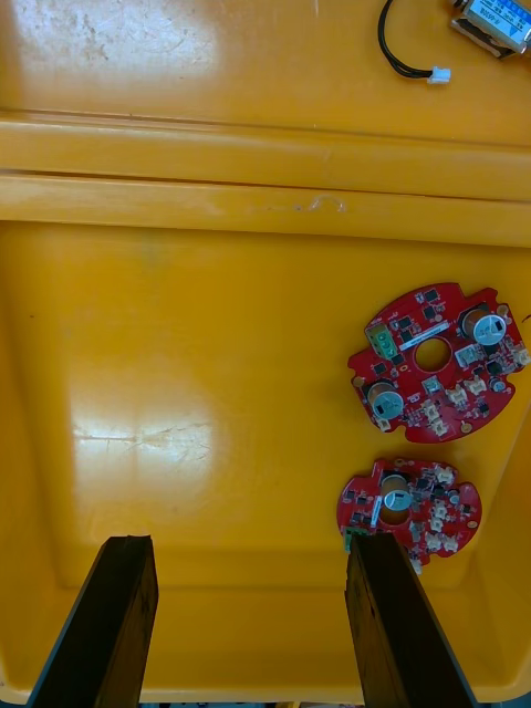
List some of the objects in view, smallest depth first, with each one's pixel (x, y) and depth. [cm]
yellow plastic bin: [207, 207], 14.7 cm
black cable white connector: [436, 75], 18.1 cm
red circuit board: [456, 401], 24.0 cm
red circuit board: [444, 514], 27.4 cm

